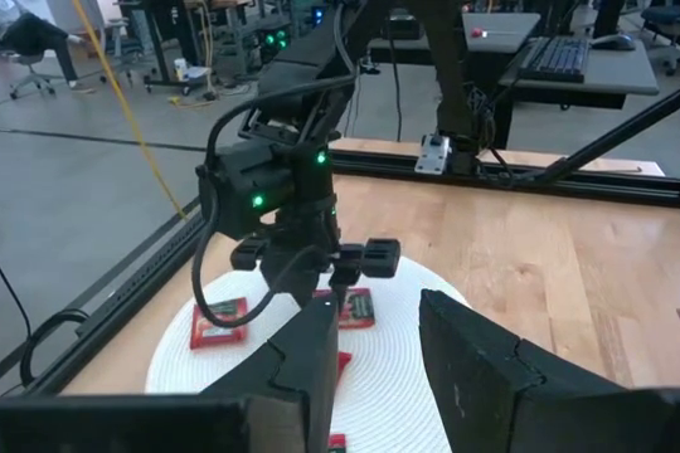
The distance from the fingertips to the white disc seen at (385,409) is 32.3 cm.
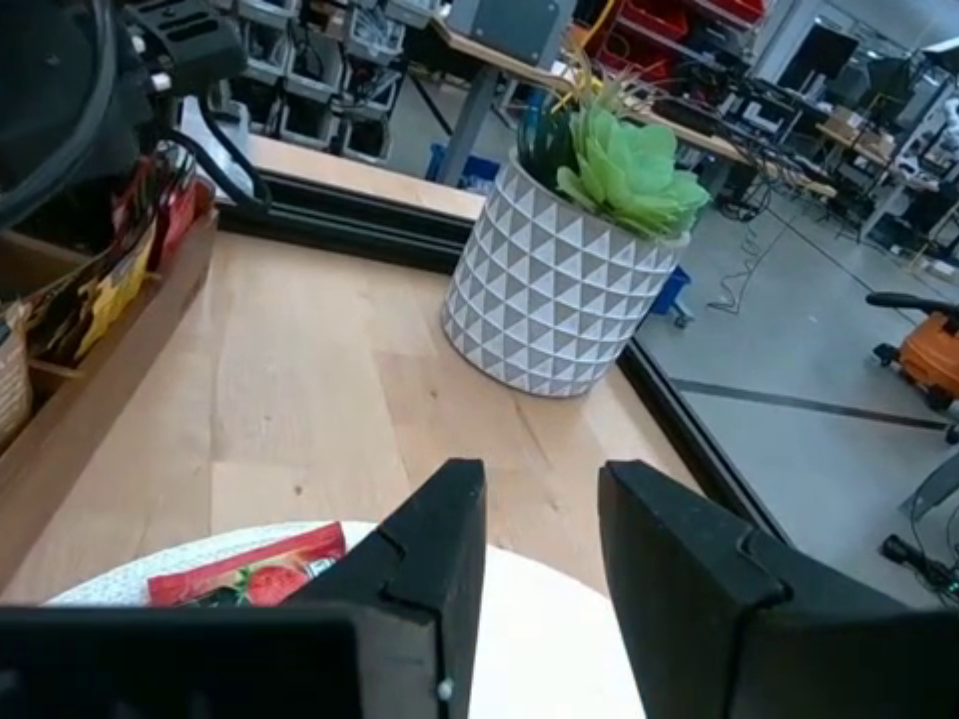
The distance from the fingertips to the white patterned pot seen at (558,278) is 27.8 cm.
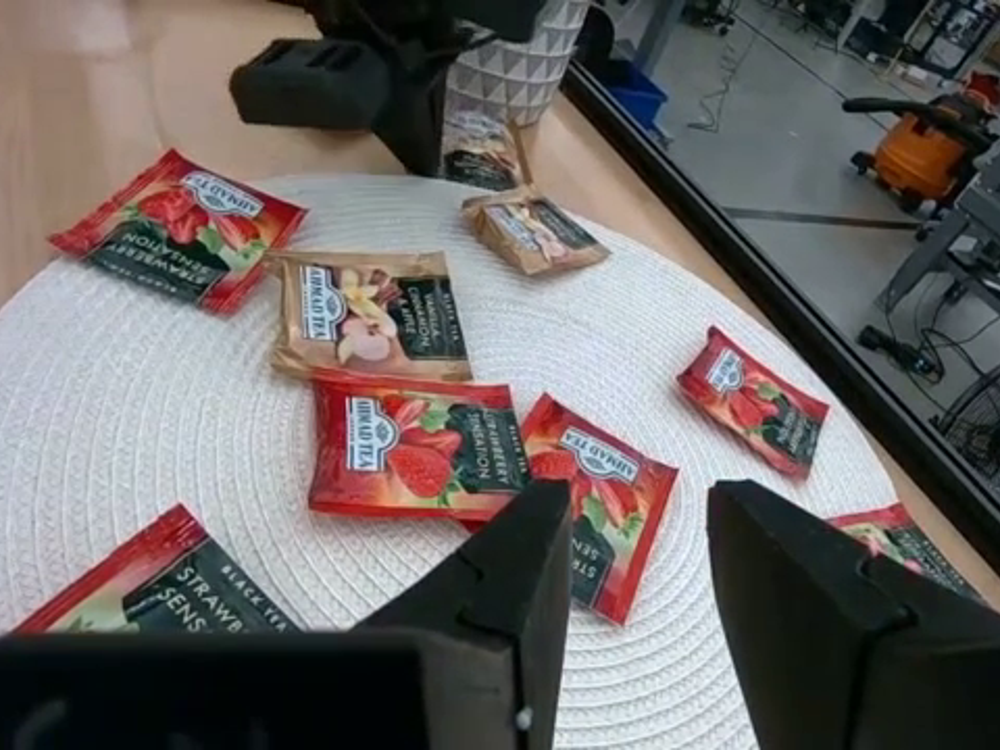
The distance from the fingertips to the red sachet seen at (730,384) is 23.5 cm.
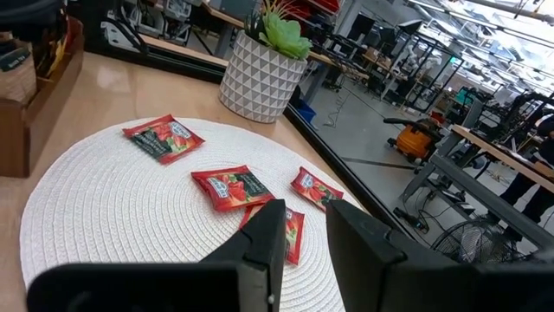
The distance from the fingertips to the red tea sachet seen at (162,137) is 26.8 cm.
